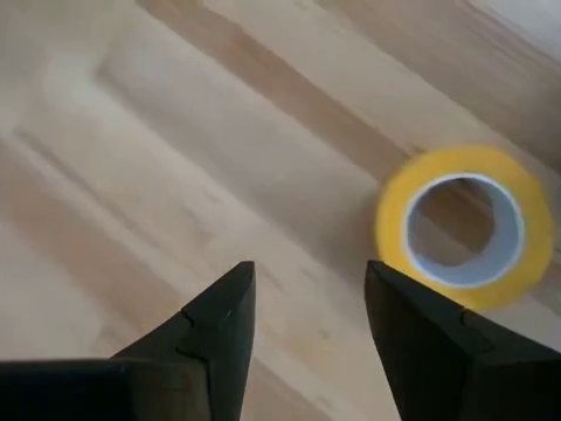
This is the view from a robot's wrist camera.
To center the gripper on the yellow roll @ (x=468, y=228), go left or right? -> Right
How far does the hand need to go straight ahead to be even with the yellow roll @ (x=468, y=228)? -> ~49 millimeters
